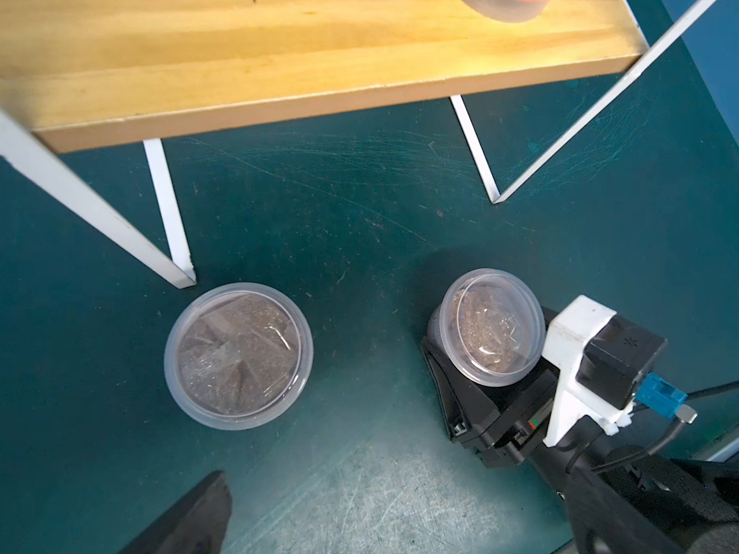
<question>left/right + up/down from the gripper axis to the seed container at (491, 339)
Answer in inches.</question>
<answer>Right: 2.6 inches, then down: 2.1 inches</answer>
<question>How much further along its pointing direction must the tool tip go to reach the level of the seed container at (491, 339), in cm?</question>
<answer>Around 13.0 centimeters</answer>
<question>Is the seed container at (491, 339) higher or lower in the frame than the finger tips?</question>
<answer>Higher</answer>
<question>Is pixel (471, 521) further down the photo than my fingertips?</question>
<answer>Yes</answer>
